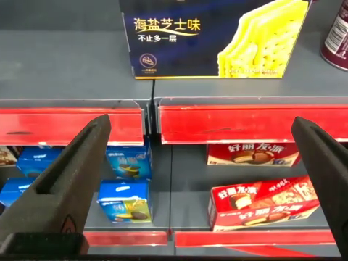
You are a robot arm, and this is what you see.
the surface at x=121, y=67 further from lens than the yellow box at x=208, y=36 yes
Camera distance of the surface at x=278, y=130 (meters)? around 0.254m
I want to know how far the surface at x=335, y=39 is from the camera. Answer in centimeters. around 24.8cm
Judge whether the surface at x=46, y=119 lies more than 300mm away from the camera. no
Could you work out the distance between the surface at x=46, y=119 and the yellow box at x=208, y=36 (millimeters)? around 178mm
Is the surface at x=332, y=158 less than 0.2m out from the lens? yes
